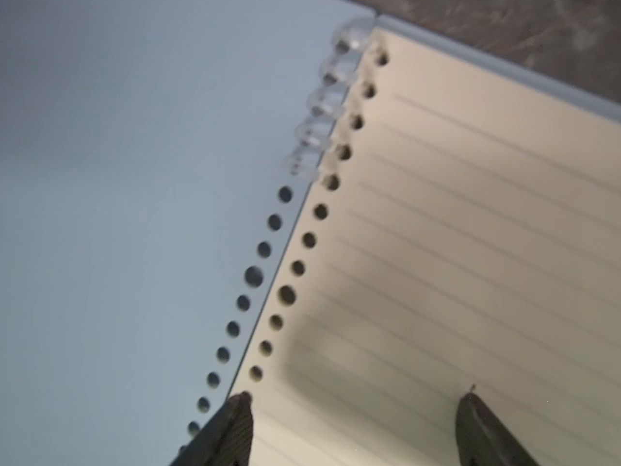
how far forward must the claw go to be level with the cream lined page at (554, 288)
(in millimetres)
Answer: Around 15 millimetres to go.
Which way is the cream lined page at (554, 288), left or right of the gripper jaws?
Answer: Easy: right.
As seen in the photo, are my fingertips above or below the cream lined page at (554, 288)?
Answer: In the photo, the fingertips are below the cream lined page at (554, 288).
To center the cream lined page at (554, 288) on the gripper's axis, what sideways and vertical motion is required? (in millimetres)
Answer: Shift 57 millimetres to the right and 30 millimetres up.
